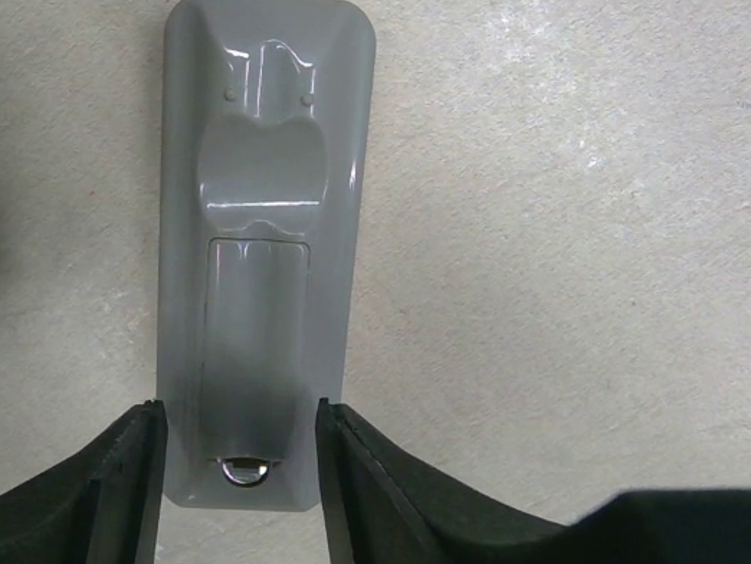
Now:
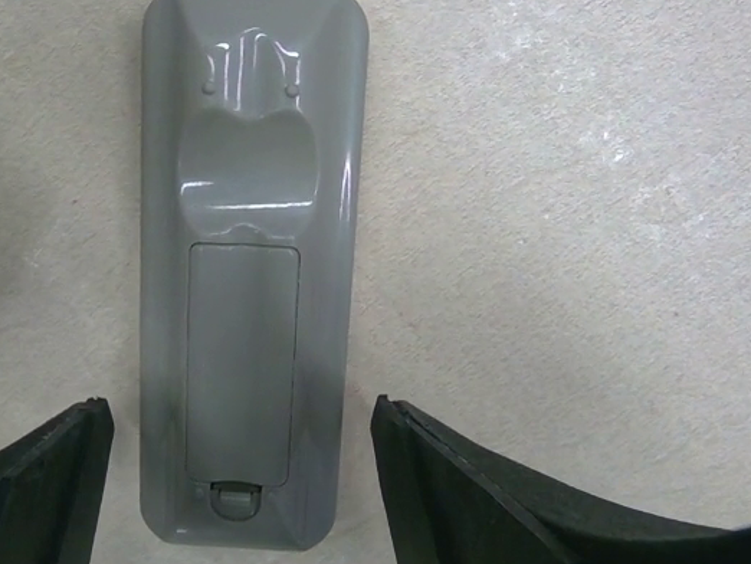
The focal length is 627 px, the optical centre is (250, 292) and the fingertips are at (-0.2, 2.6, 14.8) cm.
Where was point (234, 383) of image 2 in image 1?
[246, 365]
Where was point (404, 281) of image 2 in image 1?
[398, 271]
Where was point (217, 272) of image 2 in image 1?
[234, 265]
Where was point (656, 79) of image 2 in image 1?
[629, 94]
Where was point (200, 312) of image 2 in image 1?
[217, 301]
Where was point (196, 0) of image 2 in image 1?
[217, 10]
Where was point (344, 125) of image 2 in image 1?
[352, 132]
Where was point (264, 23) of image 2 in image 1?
[281, 34]
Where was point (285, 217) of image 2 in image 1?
[297, 215]
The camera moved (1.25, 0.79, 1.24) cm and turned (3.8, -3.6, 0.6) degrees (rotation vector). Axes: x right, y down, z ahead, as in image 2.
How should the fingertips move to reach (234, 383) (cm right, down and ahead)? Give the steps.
Same point in image 1: (246, 365)
Lens distortion: small
Corrected for the turn = (246, 365) rotated by (-3.8, 3.6, -0.6) degrees = (287, 408)
Parallax in x = 287 - 234 = 53 px
Pixels from centre = 287 - 250 = 37 px
Depth = (focal length * move right - pixels from centre * move ahead) / parallax = (627 * 1.25 - 37 * 1.24) / 53 = (783.75 - 45.88) / 53 = 737.87 / 53 = 13.9 cm
Right of the camera = (x - centre x) * depth / focal length = (234 - 250) * 13.9 / 627 = -0.4 cm
Down from the camera = (y - centre y) * depth / focal length = (383 - 292) * 13.9 / 627 = 2.0 cm
Offset = (right, down, depth) - fingertips = (-0.4, 2.0, 13.9) - (-0.2, 2.6, 14.8) = (-0.2, -0.6, -0.9) cm
Between the fingers? maybe
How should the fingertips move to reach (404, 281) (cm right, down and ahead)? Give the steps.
Same point in image 1: (398, 271)
Lens distortion: small
Corrected for the turn = (398, 271) rotated by (-3.8, 3.6, -0.6) degrees = (440, 311)
Parallax in x = 440 - 404 = 36 px
Pixels from centre = 440 - 250 = 190 px
Depth = (focal length * move right - pixels from centre * move ahead) / parallax = (627 * 1.25 - 190 * 1.24) / 36 = (783.75 - 235.6) / 36 = 548.15 / 36 = 15.2 cm
Right of the camera = (x - centre x) * depth / focal length = (404 - 250) * 15.2 / 627 = 3.7 cm
Down from the camera = (y - centre y) * depth / focal length = (281 - 292) * 15.2 / 627 = -0.3 cm
Offset = (right, down, depth) - fingertips = (3.7, -0.3, 15.2) - (-0.2, 2.6, 14.8) = (3.9, -2.9, 0.4) cm
Between the fingers? no
